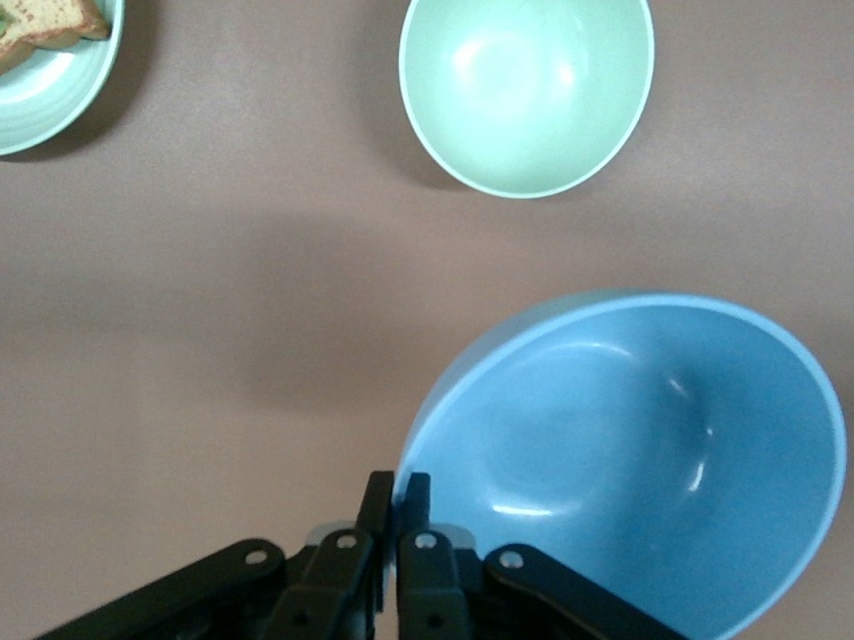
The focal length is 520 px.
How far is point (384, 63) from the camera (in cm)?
31.2
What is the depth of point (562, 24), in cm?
29.6
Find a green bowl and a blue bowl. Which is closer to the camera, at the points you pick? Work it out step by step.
Green bowl: at (526, 92), depth: about 31.4 cm
Blue bowl: at (645, 436), depth: about 19.2 cm
Depths: 19.2 < 31.4
Closer to the camera: blue bowl
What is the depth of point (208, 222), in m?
0.333
